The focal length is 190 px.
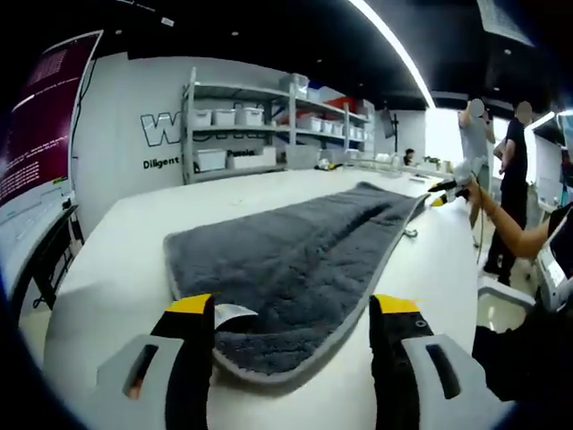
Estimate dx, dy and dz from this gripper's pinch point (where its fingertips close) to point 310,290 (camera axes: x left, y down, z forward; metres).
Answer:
(-0.023, 0.029, 0.063)

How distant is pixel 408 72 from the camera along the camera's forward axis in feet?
8.291

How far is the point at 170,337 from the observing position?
0.065 metres

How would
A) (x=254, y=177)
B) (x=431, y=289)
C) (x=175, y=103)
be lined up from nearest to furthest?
(x=431, y=289), (x=254, y=177), (x=175, y=103)

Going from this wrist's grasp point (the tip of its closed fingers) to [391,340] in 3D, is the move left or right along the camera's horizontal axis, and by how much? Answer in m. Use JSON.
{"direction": "right", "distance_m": 0.050}

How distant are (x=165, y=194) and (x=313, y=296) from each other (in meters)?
0.854

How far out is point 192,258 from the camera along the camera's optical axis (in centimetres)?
24.1

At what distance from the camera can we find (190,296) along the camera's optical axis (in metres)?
0.166

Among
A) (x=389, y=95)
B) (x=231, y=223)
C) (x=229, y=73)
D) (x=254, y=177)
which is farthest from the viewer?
(x=389, y=95)

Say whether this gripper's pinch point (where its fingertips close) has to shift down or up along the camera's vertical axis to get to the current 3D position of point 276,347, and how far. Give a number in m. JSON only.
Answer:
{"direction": "down", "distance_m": 0.049}

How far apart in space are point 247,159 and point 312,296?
254.6 cm

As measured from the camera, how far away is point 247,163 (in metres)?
2.514

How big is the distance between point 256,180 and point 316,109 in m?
3.077

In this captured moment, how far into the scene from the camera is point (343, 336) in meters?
0.134

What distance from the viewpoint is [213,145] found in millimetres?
2529

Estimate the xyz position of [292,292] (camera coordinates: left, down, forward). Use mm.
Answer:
(-2, 80, 184)

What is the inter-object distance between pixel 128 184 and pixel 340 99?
4943 millimetres

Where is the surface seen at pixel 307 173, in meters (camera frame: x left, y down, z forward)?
(-0.120, -0.284, 1.304)

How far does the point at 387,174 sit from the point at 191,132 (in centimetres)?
192.2

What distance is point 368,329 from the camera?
0.451ft

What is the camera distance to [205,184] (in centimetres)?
91.9

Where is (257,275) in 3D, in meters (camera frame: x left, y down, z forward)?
(0.038, 0.071, 0.212)

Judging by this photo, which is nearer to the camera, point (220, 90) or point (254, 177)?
point (254, 177)

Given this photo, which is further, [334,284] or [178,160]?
[178,160]

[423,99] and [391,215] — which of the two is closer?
[391,215]

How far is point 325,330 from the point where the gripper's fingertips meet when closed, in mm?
56

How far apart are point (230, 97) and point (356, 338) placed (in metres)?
3.079
